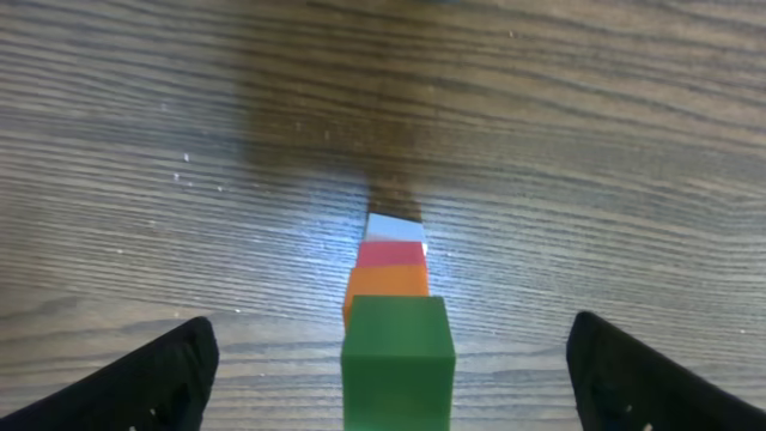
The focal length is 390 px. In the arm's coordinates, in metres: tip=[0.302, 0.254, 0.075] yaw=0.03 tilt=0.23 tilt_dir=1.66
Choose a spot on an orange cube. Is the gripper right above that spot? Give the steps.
Orange cube: at (400, 280)
Where the gripper would land: (382, 339)
Error right in the image ≈ 0.005 m
Error up in the image ≈ 0.004 m
Image right, in the arm's axes = (cos(yaw), sin(yaw)) = (cos(0.03), sin(0.03)) = (1.000, 0.030)
Image up, in the arm's axes = (-sin(yaw), cos(yaw)) = (-0.030, 1.000)
Move = error right * image right + error up * image up = 0.005 * (1.000, 0.030) + 0.004 * (-0.030, 1.000) = (0.005, 0.004) m
Target = tip + move = (0.302, 0.254) + (0.005, 0.004) = (0.307, 0.258) m
Length of the move = sqrt(0.005^2 + 0.004^2) = 0.006 m
Lined up (within 0.02 m)? 0.006 < 0.02, so yes
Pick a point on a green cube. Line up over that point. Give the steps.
Green cube: at (397, 354)
Where the gripper would land: (382, 339)
Error right in the image ≈ 0.004 m
Error up in the image ≈ 0.003 m
Image right, in the arm's axes = (cos(yaw), sin(yaw)) = (cos(0.03), sin(0.03)) = (1.000, 0.030)
Image up, in the arm's axes = (-sin(yaw), cos(yaw)) = (-0.030, 1.000)
Move = error right * image right + error up * image up = 0.004 * (1.000, 0.030) + 0.003 * (-0.030, 1.000) = (0.004, 0.003) m
Target = tip + move = (0.302, 0.254) + (0.004, 0.003) = (0.306, 0.257) m
Length of the move = sqrt(0.004^2 + 0.003^2) = 0.005 m
Already lined up (within 0.02 m)? 0.005 < 0.02, so yes
